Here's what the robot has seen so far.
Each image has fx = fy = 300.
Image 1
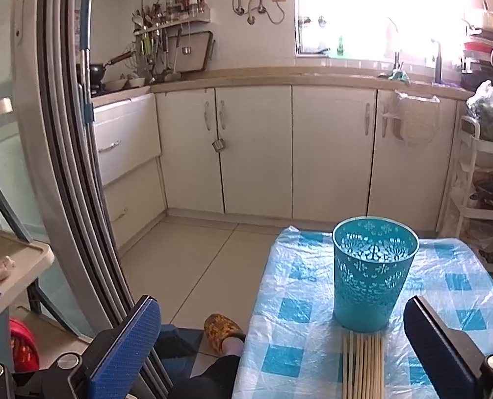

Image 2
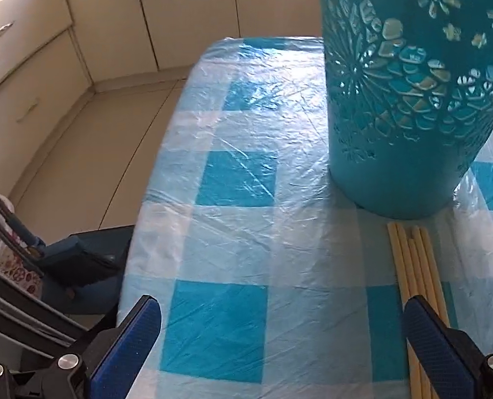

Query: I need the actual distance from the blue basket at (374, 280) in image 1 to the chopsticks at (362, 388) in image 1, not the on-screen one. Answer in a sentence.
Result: The vector from the blue basket at (374, 280) in image 1 to the chopsticks at (362, 388) in image 1 has a length of 15.6cm.
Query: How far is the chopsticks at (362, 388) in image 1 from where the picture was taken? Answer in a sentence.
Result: The depth of the chopsticks at (362, 388) in image 1 is 33.2cm.
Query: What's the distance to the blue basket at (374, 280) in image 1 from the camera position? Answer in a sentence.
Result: The blue basket at (374, 280) in image 1 has a depth from the camera of 37.5cm.
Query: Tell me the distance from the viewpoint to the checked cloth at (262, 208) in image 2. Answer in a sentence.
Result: The depth of the checked cloth at (262, 208) in image 2 is 20.0cm.
